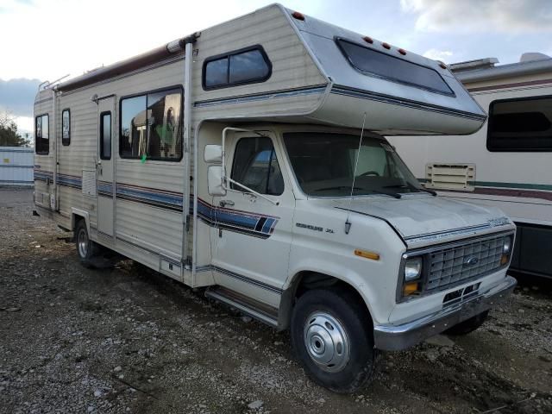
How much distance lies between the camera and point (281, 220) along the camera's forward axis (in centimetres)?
379

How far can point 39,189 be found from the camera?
29.3ft

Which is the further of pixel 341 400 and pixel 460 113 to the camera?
pixel 460 113

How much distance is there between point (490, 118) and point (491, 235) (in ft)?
10.2

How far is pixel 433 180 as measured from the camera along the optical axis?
6891mm

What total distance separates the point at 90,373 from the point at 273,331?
1750 millimetres

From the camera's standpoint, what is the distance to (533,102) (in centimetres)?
589

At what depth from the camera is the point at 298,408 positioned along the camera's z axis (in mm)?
3379

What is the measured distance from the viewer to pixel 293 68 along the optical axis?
11.3ft

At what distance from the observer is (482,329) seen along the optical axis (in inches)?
191

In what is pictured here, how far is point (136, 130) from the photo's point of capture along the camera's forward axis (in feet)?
18.3

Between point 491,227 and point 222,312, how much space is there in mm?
2938

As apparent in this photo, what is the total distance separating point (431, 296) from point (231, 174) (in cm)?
207

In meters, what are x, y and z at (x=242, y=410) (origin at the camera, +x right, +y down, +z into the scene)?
(-0.24, 1.47, 3.34)

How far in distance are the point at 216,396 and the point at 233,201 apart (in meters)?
1.67

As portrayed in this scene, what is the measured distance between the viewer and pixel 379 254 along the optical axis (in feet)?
10.0

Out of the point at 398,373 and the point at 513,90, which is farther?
the point at 513,90

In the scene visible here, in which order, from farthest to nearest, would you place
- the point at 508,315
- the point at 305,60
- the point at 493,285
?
the point at 508,315 → the point at 493,285 → the point at 305,60

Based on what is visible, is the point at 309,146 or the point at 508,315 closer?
the point at 309,146

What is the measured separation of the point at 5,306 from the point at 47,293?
0.56 metres

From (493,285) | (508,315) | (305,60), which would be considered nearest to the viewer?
(305,60)

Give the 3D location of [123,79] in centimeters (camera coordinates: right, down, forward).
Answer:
(-192, -160, 583)

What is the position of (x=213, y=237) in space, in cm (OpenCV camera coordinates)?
(-62, 30, 457)
